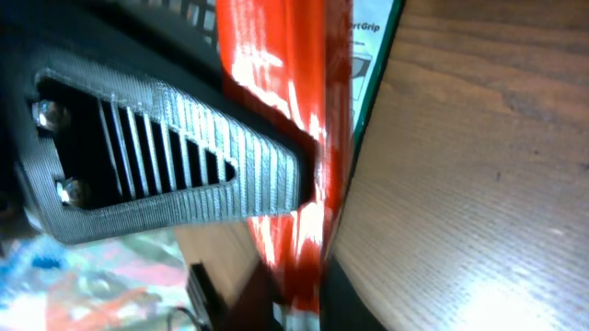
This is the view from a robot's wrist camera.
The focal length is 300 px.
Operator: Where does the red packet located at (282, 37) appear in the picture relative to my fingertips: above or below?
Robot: In the picture, the red packet located at (282, 37) is above the fingertips.
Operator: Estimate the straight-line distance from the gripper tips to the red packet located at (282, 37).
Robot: That's about 2.7 in.
